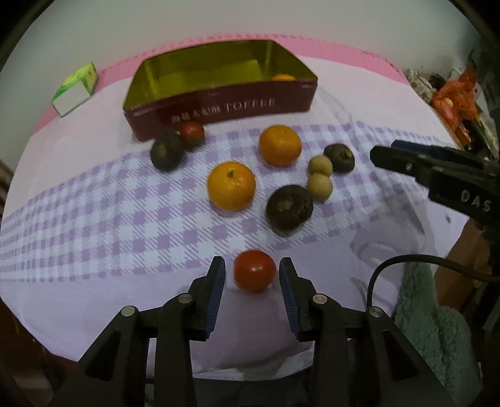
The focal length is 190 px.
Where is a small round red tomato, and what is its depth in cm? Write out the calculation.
Pixel: (255, 270)
Endpoints: (254, 249), (254, 292)
Size in the image = 292 - 249 = 43 px
Actual size ≈ 3.1 cm
Depth = focal length * actual size / size in the image = 190 * 3.1 / 43 = 13.7 cm
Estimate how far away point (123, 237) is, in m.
0.153
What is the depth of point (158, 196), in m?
0.170
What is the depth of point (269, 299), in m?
0.141
